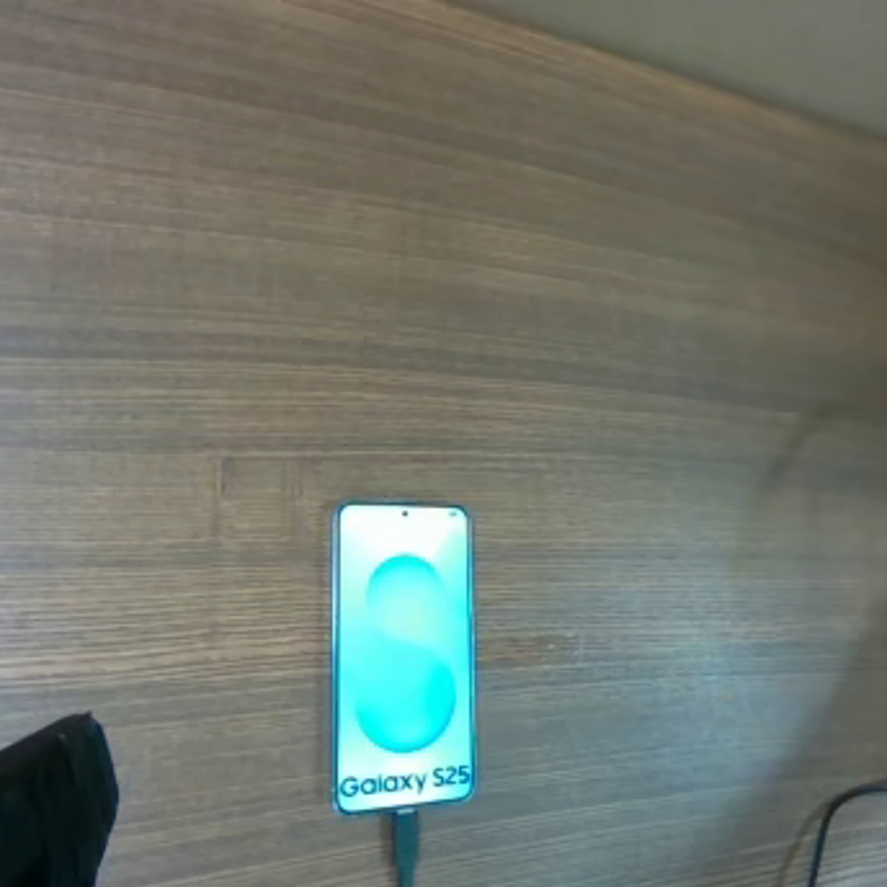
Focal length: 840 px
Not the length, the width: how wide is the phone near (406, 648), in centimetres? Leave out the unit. 6.9
